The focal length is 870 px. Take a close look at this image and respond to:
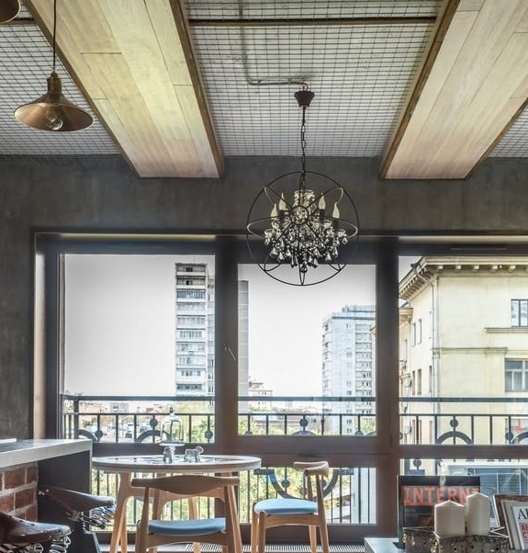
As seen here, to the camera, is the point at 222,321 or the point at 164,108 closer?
the point at 164,108

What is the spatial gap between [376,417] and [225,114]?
238 centimetres

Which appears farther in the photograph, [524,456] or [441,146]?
[524,456]

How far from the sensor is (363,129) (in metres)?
5.25

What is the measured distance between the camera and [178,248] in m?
6.15

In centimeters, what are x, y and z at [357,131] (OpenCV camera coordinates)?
(57, -88, 529)

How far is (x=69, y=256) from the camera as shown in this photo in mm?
6155

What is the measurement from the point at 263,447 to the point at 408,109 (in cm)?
262

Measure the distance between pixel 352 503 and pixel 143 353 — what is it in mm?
1774

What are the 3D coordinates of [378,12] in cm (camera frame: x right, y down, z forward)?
(47, -107, 356)

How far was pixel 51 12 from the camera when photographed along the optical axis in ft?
10.9

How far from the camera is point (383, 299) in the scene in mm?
6090

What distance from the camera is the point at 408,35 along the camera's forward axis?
378 cm

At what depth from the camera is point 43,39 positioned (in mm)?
3841

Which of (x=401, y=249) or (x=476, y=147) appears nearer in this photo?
(x=476, y=147)

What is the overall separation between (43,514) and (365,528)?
312cm

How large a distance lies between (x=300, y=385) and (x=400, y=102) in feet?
7.23

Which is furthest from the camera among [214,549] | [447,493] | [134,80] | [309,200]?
[214,549]

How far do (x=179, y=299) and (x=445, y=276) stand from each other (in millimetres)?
1881

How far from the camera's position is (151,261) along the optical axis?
616 centimetres

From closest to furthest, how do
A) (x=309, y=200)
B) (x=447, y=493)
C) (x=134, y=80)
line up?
(x=447, y=493)
(x=134, y=80)
(x=309, y=200)

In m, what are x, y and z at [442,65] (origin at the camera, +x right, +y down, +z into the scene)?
(0.78, -0.92, 3.84)

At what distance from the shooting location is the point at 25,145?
5.57 metres
